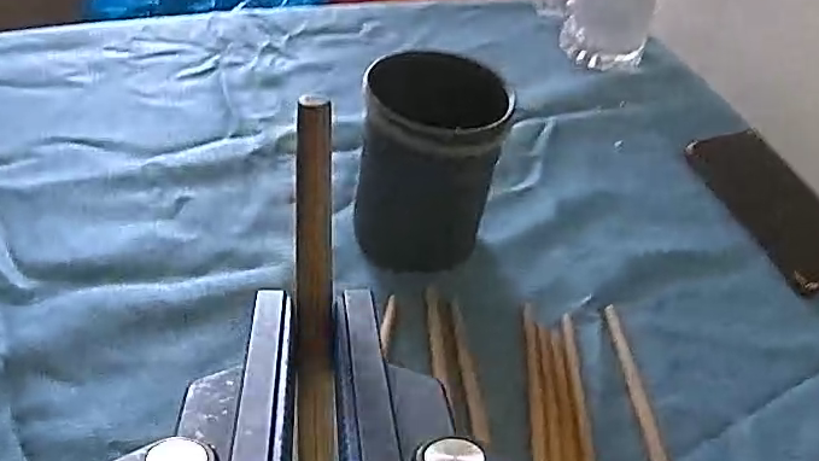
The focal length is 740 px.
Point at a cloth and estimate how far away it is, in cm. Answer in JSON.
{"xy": [33, 184], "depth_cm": 46.4}
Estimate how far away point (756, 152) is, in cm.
51.4
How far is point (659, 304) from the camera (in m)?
0.398
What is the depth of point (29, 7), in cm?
152.9
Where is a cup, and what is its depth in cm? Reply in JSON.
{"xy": [430, 173], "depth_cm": 37.7}
